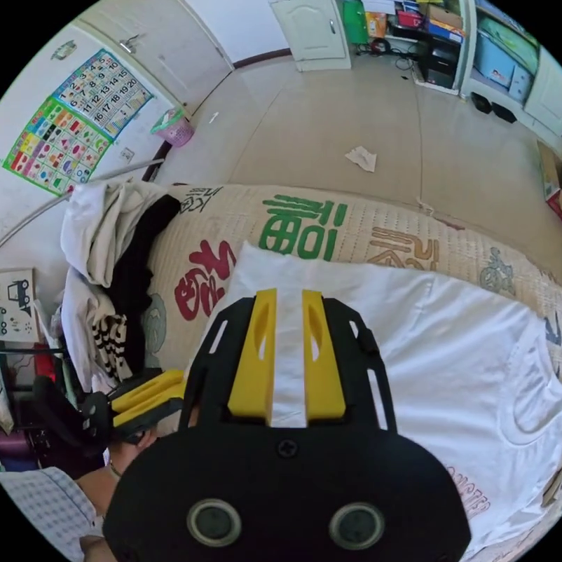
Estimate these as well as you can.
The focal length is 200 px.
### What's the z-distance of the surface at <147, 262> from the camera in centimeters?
29.4 centimetres.

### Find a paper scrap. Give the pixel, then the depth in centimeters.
<361, 158>, 68.8 centimetres

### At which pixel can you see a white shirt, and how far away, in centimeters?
<458, 368>, 13.2 centimetres

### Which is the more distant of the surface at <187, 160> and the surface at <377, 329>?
The surface at <187, 160>.

